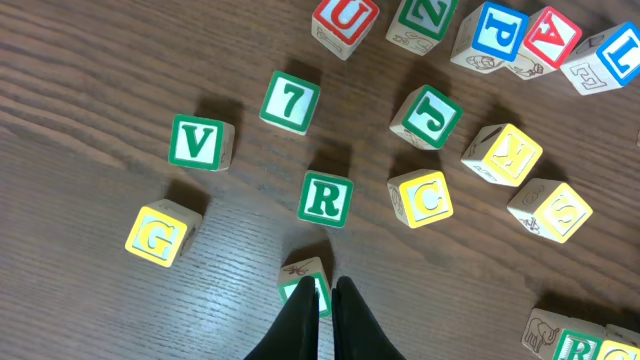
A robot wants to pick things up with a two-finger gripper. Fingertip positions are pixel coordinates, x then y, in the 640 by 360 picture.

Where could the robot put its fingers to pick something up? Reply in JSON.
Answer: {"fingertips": [[387, 99], [451, 141]]}

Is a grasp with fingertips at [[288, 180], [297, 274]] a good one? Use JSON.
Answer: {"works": false, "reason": "slips"}

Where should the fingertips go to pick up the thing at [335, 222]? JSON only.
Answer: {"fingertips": [[285, 186], [360, 202]]}

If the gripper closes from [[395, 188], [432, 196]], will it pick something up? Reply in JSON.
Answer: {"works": false, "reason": "too_narrow"}

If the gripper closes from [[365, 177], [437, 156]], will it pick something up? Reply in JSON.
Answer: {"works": false, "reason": "blocked"}

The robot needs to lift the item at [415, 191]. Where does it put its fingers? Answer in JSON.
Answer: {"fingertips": [[377, 206], [449, 182]]}

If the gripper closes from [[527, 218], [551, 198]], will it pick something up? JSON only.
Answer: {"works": false, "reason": "too_narrow"}

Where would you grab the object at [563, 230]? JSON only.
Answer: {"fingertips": [[505, 246], [570, 167]]}

